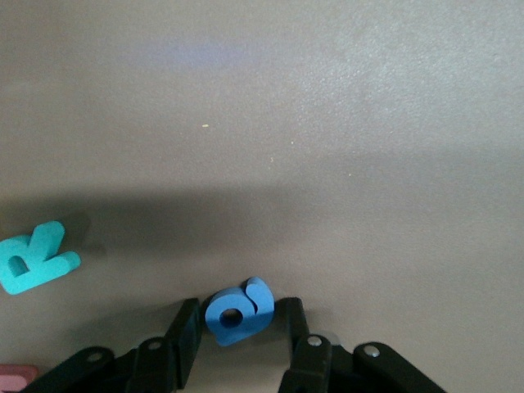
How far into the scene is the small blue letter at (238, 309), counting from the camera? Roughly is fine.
15 cm
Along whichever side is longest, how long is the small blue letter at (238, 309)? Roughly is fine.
3 cm
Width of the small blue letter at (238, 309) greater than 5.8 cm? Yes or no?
no
